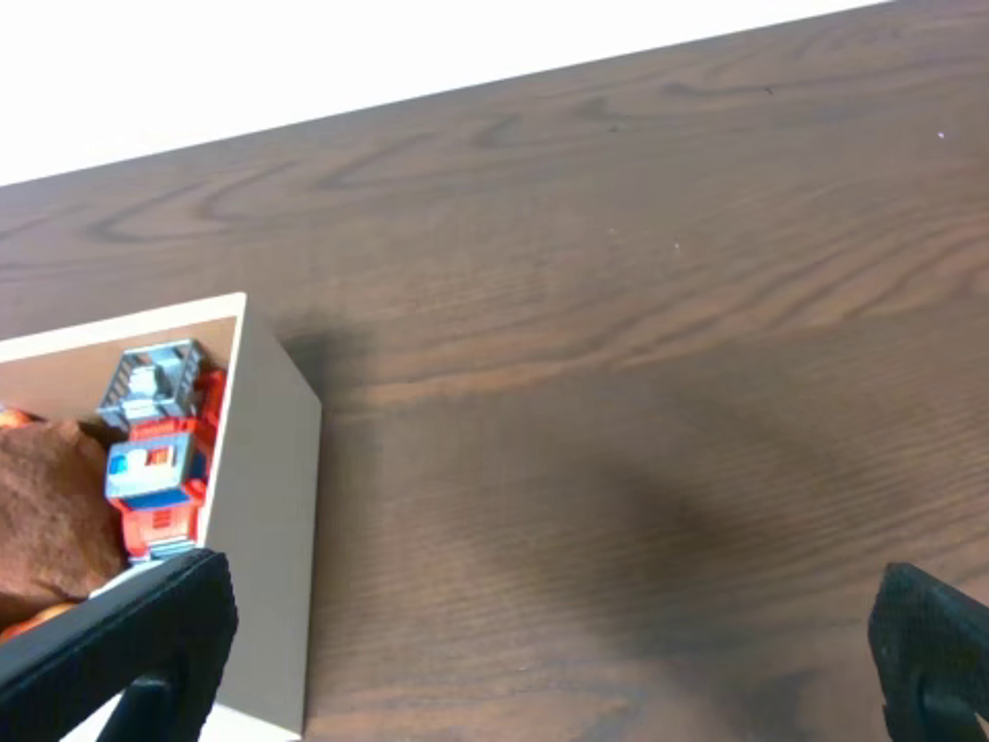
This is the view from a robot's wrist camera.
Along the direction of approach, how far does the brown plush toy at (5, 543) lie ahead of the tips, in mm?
157 millimetres.
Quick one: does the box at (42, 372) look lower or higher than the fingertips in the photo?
Higher.
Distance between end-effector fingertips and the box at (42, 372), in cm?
35.7 centimetres.
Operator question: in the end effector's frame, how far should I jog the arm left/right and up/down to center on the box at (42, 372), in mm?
258 millimetres left / 72 millimetres down.
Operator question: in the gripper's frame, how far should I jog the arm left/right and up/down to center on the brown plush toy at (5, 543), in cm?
23.5 centimetres left / 11.8 centimetres down.
